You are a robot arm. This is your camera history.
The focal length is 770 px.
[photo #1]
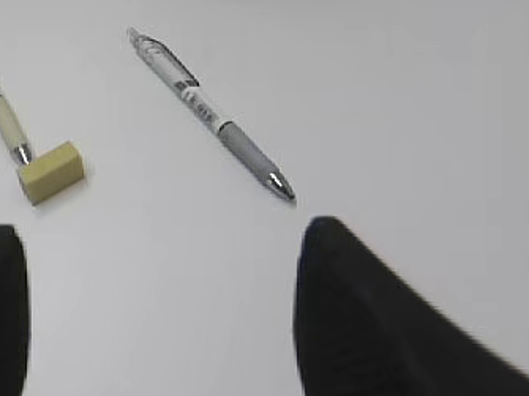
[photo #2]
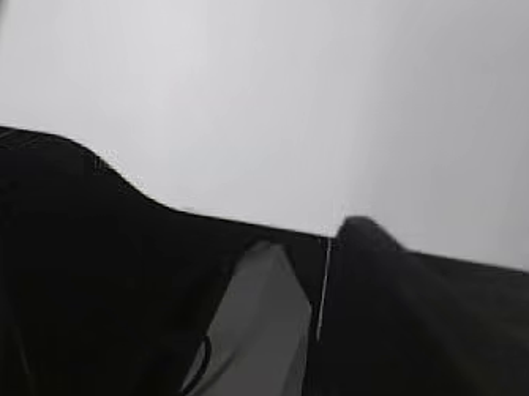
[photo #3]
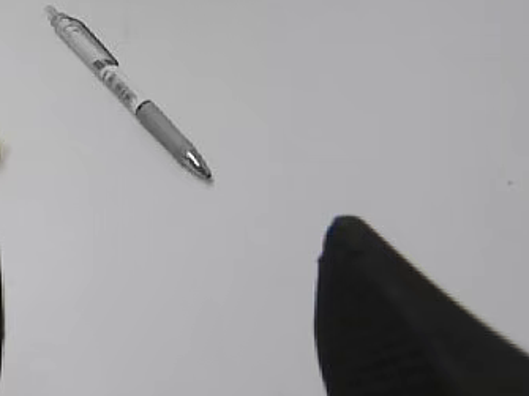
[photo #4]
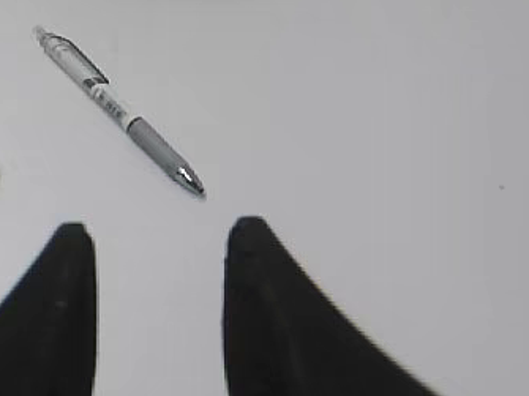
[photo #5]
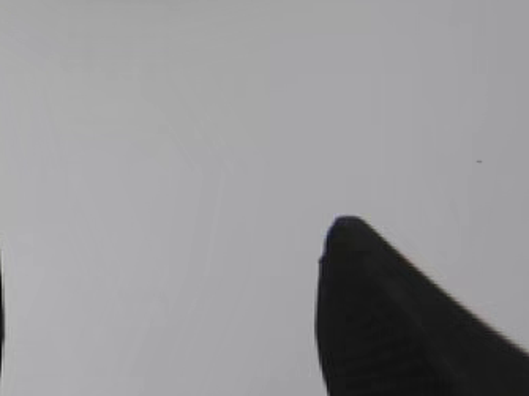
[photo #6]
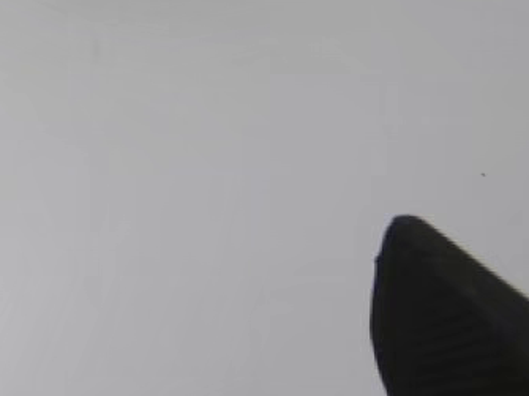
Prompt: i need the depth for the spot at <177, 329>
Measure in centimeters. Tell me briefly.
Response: Looks like 35.0 cm.

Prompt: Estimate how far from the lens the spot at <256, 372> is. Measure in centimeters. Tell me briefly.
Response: The camera is 34.5 cm from the spot at <256, 372>.

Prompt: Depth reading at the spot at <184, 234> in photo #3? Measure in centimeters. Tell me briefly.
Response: It's roughly 37.6 cm from the lens.

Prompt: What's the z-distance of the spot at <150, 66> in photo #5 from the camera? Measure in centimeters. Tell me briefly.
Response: Close to 43.3 cm.

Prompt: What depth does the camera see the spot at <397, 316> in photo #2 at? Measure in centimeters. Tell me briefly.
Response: I'd estimate 9.5 cm.

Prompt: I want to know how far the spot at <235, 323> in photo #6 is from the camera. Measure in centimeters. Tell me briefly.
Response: Somewhere near 35.5 cm.

